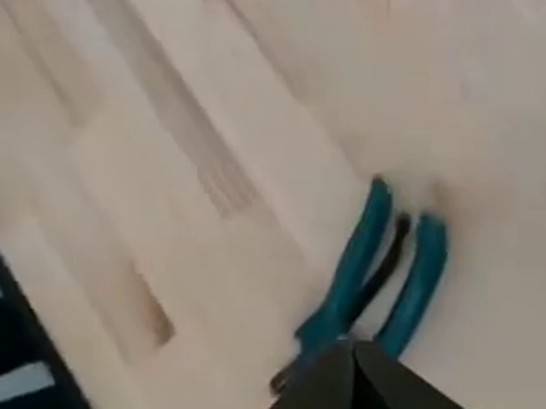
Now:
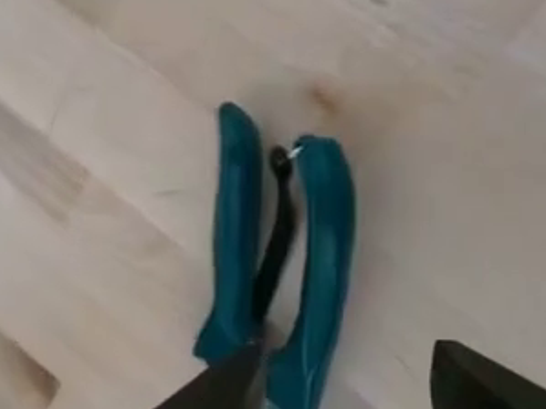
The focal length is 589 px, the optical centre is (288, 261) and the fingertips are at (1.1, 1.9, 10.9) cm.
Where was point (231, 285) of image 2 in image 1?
[339, 295]
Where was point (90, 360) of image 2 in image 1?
[207, 322]
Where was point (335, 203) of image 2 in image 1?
[431, 264]
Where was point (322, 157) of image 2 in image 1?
[432, 234]
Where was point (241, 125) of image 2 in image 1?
[384, 192]
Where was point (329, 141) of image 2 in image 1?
[441, 221]
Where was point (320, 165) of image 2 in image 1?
[430, 238]
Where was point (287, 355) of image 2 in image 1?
[370, 349]
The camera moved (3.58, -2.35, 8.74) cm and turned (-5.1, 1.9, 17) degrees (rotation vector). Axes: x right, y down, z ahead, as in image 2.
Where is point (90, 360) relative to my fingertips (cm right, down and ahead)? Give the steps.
Match in image 1: (207, 322)
Lens distortion: small
Corrected for the turn = (207, 322) rotated by (5.1, -1.9, -17) degrees = (202, 294)
Shift in x = 202 - 90 = 112 px
Pixels from centre = 202 - 288 = -86 px
Depth = (focal length * move right - pixels from centre * move ahead) / shift = (589 * 3.58 - (-86) * 8.74) / 112 = (2108.62 - (-751.64)) / 112 = 2860.26 / 112 = 25.5 cm
Right of the camera = (x - centre x) * depth / focal length = (90 - 288) * 25.5 / 589 = -8.6 cm
Down from the camera = (y - centre y) * depth / focal length = (360 - 261) * 25.5 / 589 = 4.3 cm
Offset = (right, down, depth) - fingertips = (-8.6, 4.3, 25.5) - (1.1, 1.9, 10.9) = (-9.7, 2.4, 14.6) cm
Between the fingers? no
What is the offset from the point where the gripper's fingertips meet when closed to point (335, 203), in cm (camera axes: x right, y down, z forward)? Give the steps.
Match in image 1: (431, 264)
Lens distortion: small
Corrected for the turn = (431, 264) rotated by (5.1, -1.9, -17) degrees = (399, 173)
Shift in x = 399 - 335 = 64 px
Pixels from centre = 399 - 288 = 111 px
Depth = (focal length * move right - pixels from centre * move ahead) / shift = (589 * 3.58 - 111 * 8.74) / 64 = (2108.62 - 970.14) / 64 = 1138.48 / 64 = 17.8 cm
Right of the camera = (x - centre x) * depth / focal length = (335 - 288) * 17.8 / 589 = 1.4 cm
Down from the camera = (y - centre y) * depth / focal length = (203 - 261) * 17.8 / 589 = -1.8 cm
Offset = (right, down, depth) - fingertips = (1.4, -1.8, 17.8) - (1.1, 1.9, 10.9) = (0.3, -3.7, 6.9) cm
Between the fingers? no
